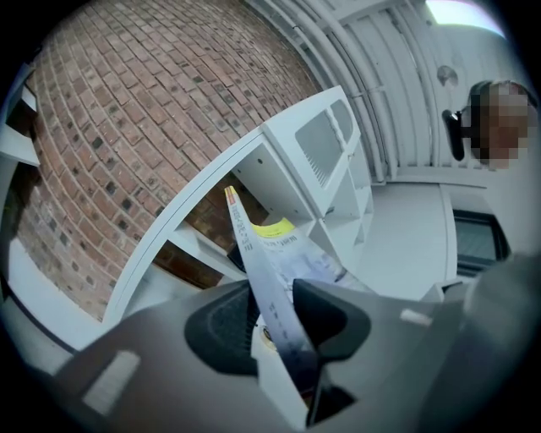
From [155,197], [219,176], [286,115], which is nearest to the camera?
[219,176]

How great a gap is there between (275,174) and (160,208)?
406 mm

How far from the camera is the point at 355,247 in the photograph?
2.832 feet

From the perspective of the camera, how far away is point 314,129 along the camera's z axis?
343mm

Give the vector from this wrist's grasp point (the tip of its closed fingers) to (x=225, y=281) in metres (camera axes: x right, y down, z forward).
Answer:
(-0.181, 0.178, 0.302)

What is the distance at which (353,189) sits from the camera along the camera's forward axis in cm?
56.8

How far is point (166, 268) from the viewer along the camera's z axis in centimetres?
37.4

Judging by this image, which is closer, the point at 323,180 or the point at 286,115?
the point at 286,115

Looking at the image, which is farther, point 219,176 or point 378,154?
point 378,154

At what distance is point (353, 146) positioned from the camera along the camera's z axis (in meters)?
0.506

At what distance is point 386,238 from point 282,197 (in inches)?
50.62

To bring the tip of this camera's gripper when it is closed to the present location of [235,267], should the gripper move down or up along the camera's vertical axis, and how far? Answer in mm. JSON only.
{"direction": "down", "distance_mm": 63}

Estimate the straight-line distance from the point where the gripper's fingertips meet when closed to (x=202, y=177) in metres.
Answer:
0.180

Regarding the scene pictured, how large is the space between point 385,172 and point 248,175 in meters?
1.799

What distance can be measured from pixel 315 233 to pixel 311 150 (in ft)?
0.975

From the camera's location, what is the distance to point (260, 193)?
42.9 centimetres

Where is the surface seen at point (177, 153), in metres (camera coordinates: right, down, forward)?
(-0.346, -0.227, 0.365)

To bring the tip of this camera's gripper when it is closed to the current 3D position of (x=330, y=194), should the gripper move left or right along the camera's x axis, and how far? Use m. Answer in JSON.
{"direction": "right", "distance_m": 0.176}

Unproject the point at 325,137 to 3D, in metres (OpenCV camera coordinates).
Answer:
(0.182, -0.278, 0.385)

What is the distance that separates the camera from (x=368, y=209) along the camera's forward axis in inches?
37.43

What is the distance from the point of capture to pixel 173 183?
374 mm

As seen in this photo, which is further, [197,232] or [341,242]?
[341,242]

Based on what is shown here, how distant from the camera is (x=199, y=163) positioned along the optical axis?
41.7 centimetres

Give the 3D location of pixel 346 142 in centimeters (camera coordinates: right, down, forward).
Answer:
(32.1, -32.9, 47.3)

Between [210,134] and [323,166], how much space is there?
1.459 ft

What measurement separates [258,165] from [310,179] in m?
0.139

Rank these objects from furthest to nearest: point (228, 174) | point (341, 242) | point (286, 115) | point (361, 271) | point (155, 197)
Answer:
point (361, 271) → point (341, 242) → point (228, 174) → point (155, 197) → point (286, 115)
